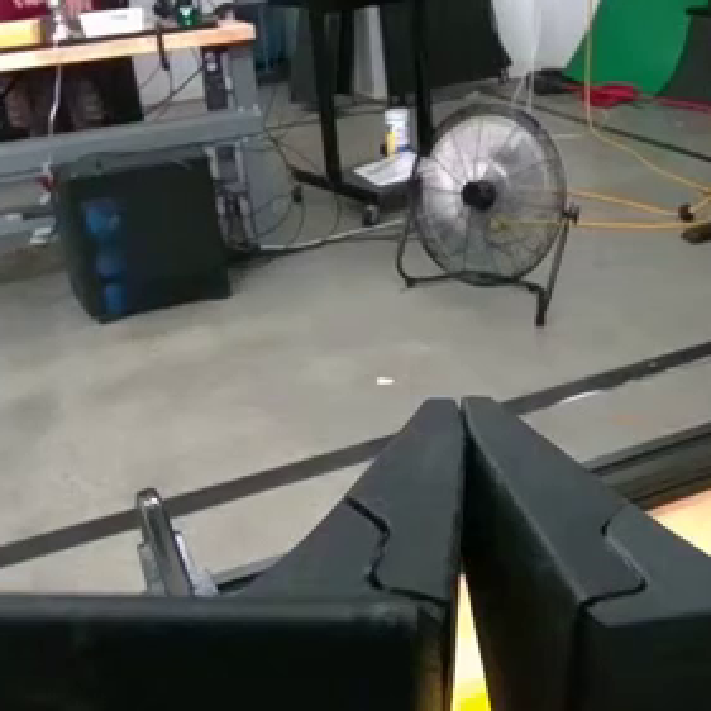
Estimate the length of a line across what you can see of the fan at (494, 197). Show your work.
Actual span ≈ 51.7 cm
Opposite edges: (468, 282), (521, 110)
Apparent span = sqrt((521 - 468)^2 + (282 - 110)^2) = 180 px
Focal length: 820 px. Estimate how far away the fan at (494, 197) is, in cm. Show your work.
Distance from the camera = focal length * actual span / apparent span = 820 * 51.7 / 180 = 235.5 cm
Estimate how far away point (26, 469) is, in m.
1.863
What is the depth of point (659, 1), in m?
4.358
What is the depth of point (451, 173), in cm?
236.1
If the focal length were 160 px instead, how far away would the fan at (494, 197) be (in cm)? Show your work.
Distance from the camera = focal length * actual span / apparent span = 160 * 51.7 / 180 = 46.0 cm
